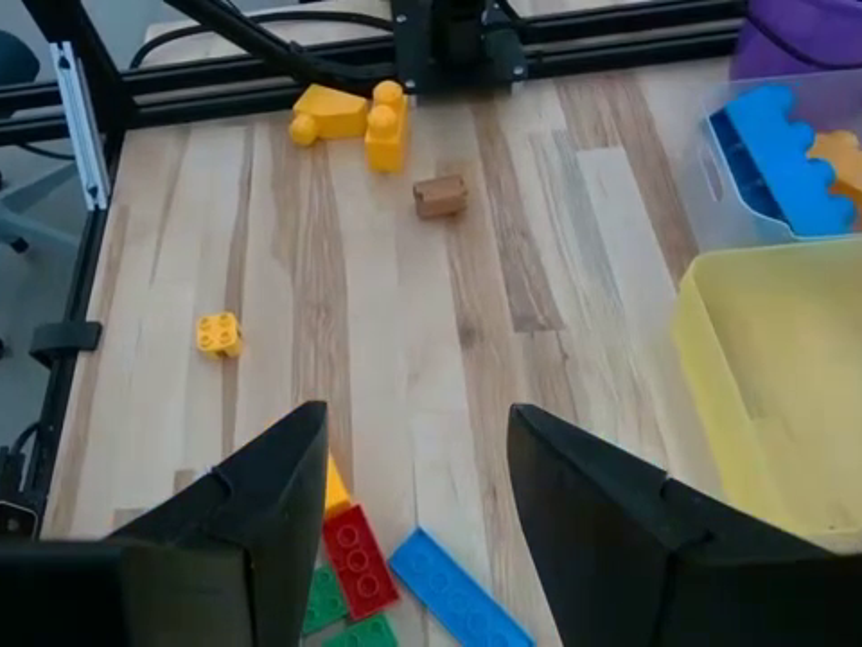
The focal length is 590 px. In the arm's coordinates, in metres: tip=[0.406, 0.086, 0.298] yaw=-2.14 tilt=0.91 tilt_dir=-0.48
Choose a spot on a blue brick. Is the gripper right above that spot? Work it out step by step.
Blue brick: pixel (466, 610)
Spot straight below the gripper: (436, 603)
Error right in the image ≈ 0.018 m
Error up in the image ≈ -0.004 m
Image right, in the arm's axes = (cos(yaw), sin(yaw)) = (cos(-2.14), sin(-2.14)) = (-0.539, -0.842)
Image up, in the arm's axes = (-sin(yaw), cos(yaw)) = (0.842, -0.539)
Move = error right * image right + error up * image up = 0.018 * (-0.539, -0.842) + (-0.004) * (0.842, -0.539) = (-0.013, -0.013) m
New position = tip + move = (0.406, 0.086) + (-0.013, -0.013) = (0.393, 0.073) m
Length of the move = sqrt((-0.013)^2 + (-0.013)^2) = 0.018 m
Lined up (within 0.02 m)? 0.018 < 0.02, so yes
